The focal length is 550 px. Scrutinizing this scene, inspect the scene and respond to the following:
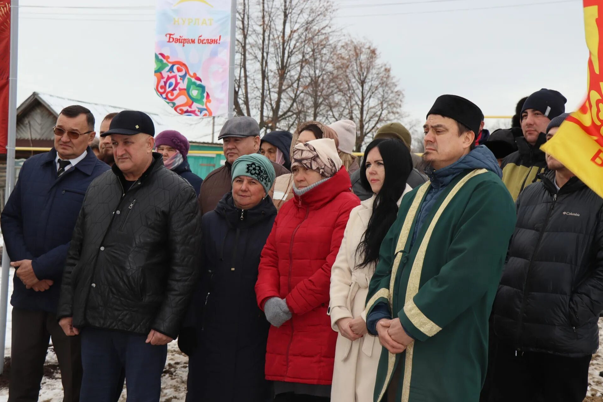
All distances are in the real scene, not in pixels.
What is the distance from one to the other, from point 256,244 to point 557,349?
183 cm

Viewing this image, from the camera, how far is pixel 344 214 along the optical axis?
10.7ft

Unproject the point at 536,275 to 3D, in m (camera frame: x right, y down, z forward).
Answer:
(1.37, 0.43, 3.24)

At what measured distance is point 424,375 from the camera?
234 centimetres

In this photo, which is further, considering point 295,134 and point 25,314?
point 295,134

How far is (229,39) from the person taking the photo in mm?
6045

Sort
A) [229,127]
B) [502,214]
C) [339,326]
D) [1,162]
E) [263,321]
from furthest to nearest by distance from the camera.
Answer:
[1,162], [229,127], [263,321], [339,326], [502,214]

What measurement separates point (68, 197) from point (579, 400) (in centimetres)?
342

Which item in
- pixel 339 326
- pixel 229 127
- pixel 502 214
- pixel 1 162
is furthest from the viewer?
pixel 1 162

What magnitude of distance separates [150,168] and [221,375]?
1.31 meters

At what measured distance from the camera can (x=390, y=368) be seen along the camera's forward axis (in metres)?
2.47

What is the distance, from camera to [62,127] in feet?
12.7

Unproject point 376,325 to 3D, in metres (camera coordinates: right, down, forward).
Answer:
(0.34, 0.56, 2.51)

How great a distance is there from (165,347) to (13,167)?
2.65 meters

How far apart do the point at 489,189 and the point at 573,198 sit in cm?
120

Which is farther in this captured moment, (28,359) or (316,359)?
(28,359)

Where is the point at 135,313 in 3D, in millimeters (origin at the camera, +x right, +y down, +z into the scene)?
(-941, 637, 3134)

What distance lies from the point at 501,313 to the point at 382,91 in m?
34.7

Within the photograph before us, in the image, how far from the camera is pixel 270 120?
27.3 meters

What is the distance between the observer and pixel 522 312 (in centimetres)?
326

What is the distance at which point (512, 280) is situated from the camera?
11.1 ft

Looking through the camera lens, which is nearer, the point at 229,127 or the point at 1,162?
the point at 229,127

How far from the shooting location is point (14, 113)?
492cm
